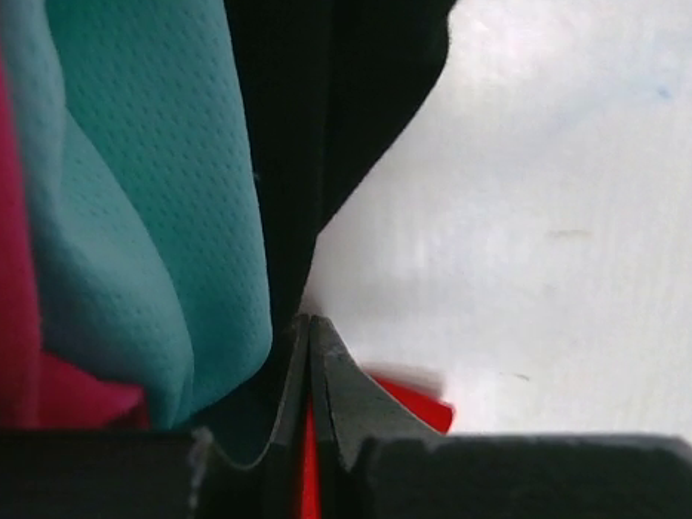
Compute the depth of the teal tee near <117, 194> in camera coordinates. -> About 9.5 centimetres from the camera.
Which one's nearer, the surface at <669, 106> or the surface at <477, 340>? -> It looks like the surface at <669, 106> is nearer.
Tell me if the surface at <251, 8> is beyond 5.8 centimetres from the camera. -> yes
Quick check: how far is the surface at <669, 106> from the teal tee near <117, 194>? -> 11.4 centimetres or so.
